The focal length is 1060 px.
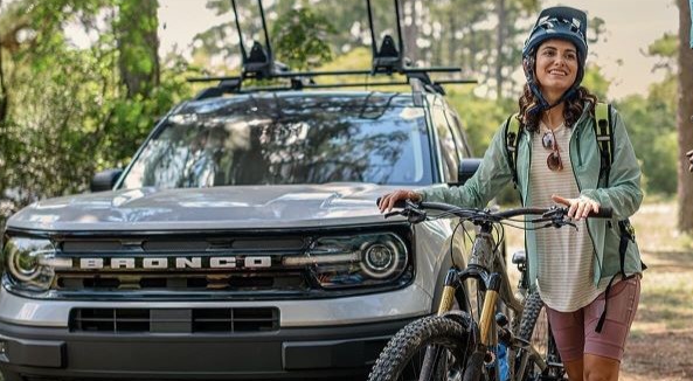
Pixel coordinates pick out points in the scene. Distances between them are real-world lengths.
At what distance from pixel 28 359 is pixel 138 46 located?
533 cm

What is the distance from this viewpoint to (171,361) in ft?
13.9

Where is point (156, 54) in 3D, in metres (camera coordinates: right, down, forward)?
(-1.84, -1.32, 10.39)

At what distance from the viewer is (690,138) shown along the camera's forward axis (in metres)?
17.9

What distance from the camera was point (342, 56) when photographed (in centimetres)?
3104

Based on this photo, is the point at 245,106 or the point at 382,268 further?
the point at 245,106

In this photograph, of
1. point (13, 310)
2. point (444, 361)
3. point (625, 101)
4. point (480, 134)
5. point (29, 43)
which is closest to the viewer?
point (444, 361)

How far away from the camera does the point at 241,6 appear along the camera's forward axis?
183ft

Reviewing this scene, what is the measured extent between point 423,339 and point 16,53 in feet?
23.0

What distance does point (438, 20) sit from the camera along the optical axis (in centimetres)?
5776

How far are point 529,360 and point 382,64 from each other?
257cm

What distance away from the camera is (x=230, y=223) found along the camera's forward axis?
431 cm

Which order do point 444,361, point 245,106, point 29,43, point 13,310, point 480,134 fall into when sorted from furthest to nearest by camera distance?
1. point 480,134
2. point 29,43
3. point 245,106
4. point 13,310
5. point 444,361

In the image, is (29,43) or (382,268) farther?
(29,43)

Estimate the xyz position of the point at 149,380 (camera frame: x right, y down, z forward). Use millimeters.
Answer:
(-791, 763, 4296)

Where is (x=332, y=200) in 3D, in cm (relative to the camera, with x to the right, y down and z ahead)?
(-6, 4, 451)

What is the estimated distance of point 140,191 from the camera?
17.2 ft

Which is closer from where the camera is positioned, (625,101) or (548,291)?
(548,291)

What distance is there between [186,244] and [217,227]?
17cm

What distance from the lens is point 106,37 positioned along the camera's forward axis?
941cm

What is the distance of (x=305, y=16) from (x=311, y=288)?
23.5ft

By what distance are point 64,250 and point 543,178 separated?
2048 mm

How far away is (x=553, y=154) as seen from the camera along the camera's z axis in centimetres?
400
